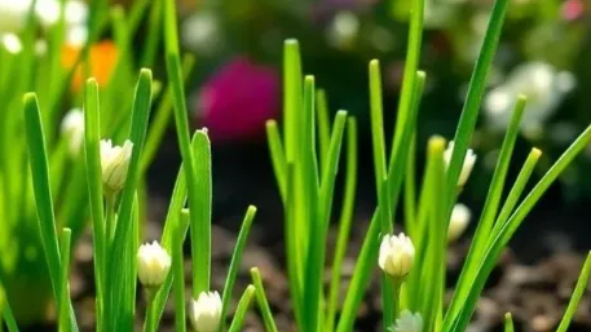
depth to the young sprout at 203,295 (inches): 23.2
the white flower at 536,93 width, estimated (inches): 1.7
